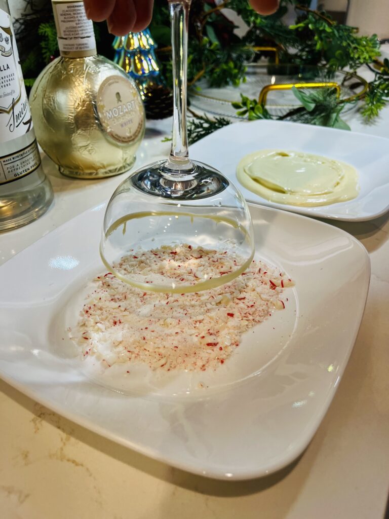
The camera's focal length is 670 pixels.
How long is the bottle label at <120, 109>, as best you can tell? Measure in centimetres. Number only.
6.4
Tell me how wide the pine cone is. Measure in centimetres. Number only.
3.8
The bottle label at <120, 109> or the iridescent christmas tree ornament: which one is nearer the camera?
bottle label
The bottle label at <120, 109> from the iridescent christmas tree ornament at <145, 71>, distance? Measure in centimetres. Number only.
13.7
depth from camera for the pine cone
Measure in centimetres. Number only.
76.7
